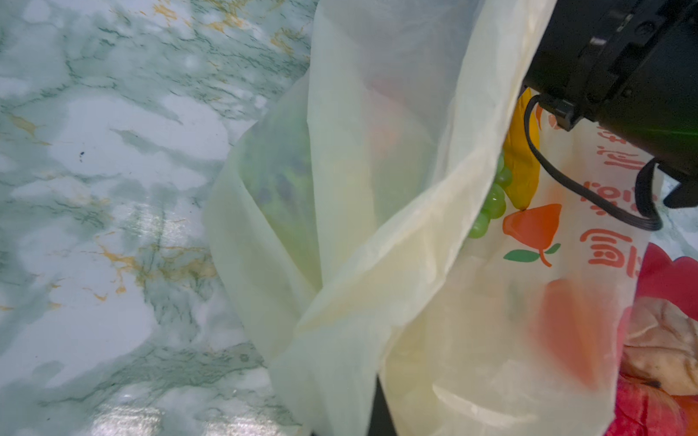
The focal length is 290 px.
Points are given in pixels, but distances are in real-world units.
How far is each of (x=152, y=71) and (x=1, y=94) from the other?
6.9 centimetres

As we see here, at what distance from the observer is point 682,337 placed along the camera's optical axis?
0.753ft

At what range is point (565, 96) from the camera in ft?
0.408

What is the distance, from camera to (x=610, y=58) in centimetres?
11.1

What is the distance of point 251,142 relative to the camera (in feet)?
0.601

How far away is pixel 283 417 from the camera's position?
0.600ft

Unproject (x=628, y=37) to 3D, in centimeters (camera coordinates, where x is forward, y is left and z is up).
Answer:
(10.9, -10.8, 6.6)

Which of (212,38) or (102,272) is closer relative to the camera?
(102,272)

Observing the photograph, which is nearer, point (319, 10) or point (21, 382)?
point (21, 382)

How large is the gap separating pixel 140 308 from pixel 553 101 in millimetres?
227

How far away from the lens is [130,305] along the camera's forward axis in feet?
0.515

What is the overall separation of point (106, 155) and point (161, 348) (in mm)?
104

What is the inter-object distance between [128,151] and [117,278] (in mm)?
66

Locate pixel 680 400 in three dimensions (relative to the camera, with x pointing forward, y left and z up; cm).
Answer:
(23.9, -25.8, -13.3)

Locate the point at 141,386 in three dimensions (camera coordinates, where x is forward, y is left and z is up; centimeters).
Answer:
(15.7, 10.9, -8.2)

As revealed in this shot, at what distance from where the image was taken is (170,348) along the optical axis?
16.3 centimetres

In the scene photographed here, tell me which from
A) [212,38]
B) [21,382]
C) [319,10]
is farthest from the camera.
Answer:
[319,10]

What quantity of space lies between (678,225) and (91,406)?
1.986 ft

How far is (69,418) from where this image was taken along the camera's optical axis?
0.146 m

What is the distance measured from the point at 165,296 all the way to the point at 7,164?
9.8 centimetres

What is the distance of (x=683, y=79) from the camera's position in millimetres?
103

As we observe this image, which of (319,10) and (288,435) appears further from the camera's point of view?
(319,10)

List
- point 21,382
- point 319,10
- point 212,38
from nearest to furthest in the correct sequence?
point 21,382
point 212,38
point 319,10
